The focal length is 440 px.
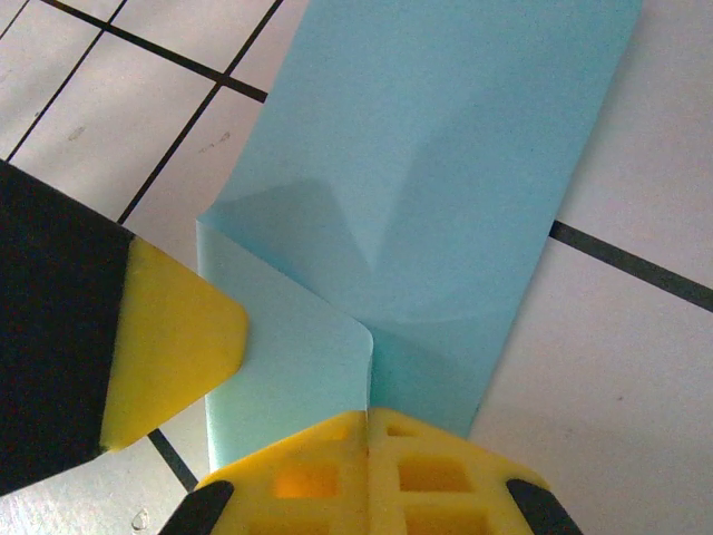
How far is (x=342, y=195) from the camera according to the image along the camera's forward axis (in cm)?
12.1

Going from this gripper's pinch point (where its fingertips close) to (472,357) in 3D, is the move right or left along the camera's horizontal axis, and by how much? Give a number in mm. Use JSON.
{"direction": "right", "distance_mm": 23}

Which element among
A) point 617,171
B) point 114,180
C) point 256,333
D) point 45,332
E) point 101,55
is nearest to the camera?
point 45,332

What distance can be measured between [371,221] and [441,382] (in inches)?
1.76

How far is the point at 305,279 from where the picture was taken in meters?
0.118

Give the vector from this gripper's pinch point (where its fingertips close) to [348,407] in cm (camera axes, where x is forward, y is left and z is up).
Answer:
(0.8, 0.4, 0.3)

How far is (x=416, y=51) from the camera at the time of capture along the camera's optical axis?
127 mm

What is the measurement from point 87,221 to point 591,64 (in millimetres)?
112

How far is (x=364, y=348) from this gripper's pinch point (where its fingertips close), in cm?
2.0

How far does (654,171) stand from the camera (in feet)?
0.297

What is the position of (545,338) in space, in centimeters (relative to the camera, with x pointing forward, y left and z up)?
(8.9, -3.9, -1.3)

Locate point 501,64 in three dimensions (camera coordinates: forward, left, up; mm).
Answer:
(114, -38, 54)

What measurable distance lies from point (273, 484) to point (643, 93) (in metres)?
0.109

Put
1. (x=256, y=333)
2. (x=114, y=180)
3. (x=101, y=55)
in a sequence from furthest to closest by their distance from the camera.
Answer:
(x=101, y=55)
(x=114, y=180)
(x=256, y=333)

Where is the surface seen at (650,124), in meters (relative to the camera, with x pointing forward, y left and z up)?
(0.094, -0.063, 0.032)

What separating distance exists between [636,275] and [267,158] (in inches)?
4.10

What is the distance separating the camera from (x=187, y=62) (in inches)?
6.79

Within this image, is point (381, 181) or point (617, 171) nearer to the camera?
point (617, 171)

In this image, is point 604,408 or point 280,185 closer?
point 604,408

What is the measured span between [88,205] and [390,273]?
13.0 cm

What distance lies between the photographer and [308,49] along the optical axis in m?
0.146

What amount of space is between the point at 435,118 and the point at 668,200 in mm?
57

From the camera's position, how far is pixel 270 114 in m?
0.144

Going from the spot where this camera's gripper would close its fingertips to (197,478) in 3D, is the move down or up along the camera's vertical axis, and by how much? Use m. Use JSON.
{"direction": "down", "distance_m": 0.018}

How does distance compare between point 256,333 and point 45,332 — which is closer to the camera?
point 45,332

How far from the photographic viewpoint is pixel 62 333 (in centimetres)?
6.5

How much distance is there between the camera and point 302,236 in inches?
4.82
